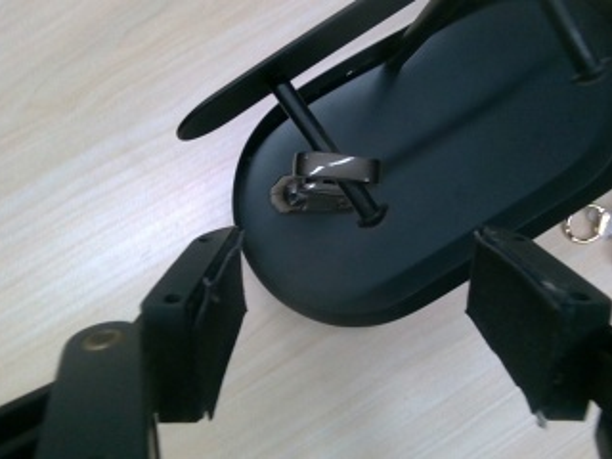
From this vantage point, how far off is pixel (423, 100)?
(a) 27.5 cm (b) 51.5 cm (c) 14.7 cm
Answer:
a
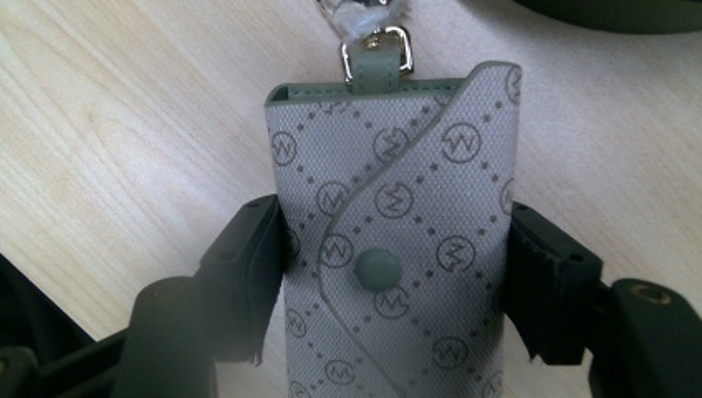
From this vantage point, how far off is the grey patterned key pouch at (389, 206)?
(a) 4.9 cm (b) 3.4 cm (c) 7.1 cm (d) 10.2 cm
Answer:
c
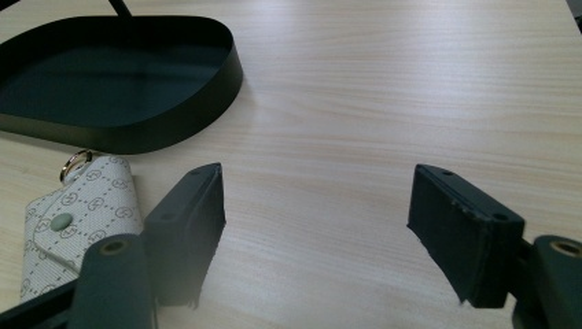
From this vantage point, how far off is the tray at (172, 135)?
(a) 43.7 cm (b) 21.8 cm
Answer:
b
